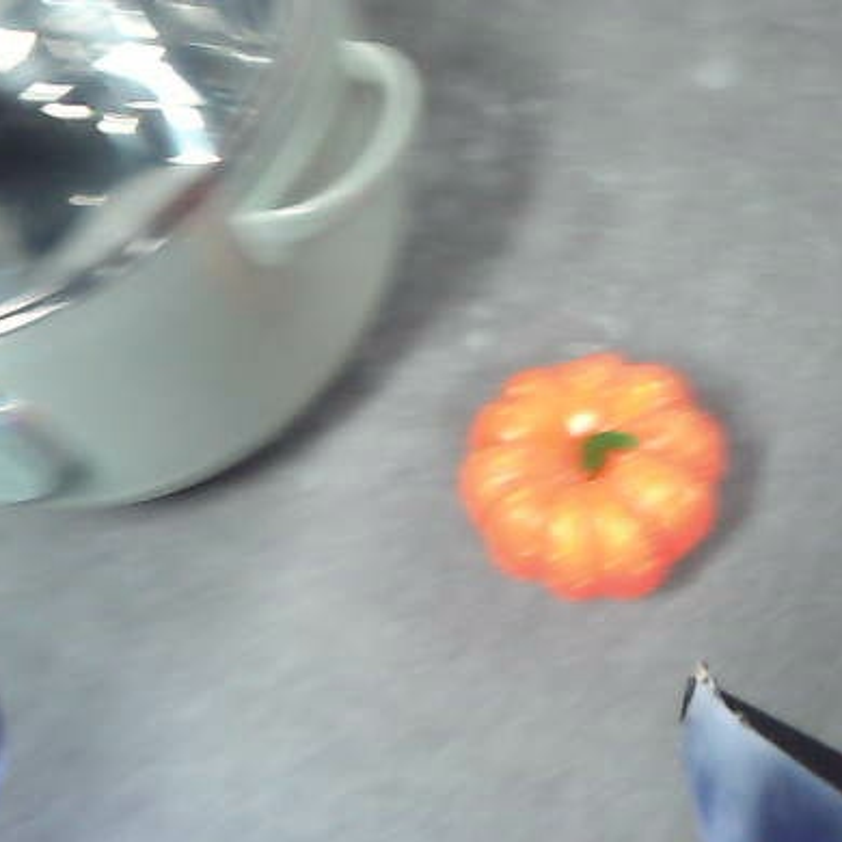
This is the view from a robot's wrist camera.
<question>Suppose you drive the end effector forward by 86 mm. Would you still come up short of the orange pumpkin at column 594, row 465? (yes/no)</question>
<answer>yes</answer>
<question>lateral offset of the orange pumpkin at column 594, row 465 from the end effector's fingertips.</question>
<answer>right: 79 mm</answer>
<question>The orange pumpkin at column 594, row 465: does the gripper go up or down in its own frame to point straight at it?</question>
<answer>down</answer>
